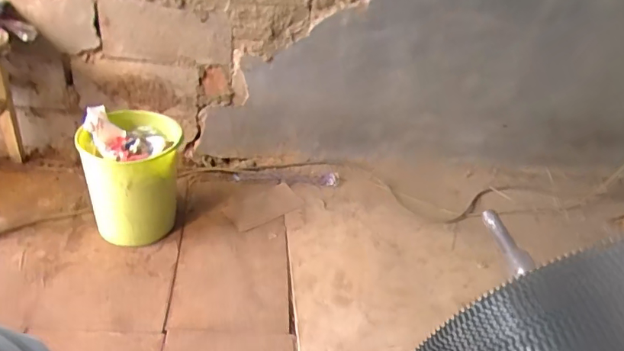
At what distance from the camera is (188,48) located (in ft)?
4.081

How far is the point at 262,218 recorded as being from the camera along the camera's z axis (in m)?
1.332

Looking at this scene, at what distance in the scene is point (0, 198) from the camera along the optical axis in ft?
3.934

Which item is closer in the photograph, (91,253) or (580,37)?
(91,253)

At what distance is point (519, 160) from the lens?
1716mm

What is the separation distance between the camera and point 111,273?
1119mm

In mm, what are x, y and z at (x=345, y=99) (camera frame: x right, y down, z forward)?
(98, -224, 1386)

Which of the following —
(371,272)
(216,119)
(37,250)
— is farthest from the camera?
(216,119)

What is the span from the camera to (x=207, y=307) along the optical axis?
1110 mm

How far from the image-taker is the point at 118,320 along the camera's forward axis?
1042 mm

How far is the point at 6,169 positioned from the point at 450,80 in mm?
1331

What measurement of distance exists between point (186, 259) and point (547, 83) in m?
1.272

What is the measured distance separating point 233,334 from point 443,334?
62.3cm

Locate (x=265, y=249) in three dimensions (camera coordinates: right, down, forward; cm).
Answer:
(-12.8, 20.3, 128.3)

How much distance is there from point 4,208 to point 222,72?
0.651 metres

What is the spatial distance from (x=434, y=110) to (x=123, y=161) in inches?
39.84

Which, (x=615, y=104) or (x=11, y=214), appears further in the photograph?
(x=615, y=104)

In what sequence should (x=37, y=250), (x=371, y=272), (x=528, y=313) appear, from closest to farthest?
1. (x=528, y=313)
2. (x=37, y=250)
3. (x=371, y=272)

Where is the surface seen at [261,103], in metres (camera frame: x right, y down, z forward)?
(-0.151, -0.215, 1.403)

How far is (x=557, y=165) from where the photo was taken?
5.705ft

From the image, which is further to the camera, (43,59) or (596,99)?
(596,99)

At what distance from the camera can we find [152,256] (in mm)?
1163

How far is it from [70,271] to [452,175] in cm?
116.0
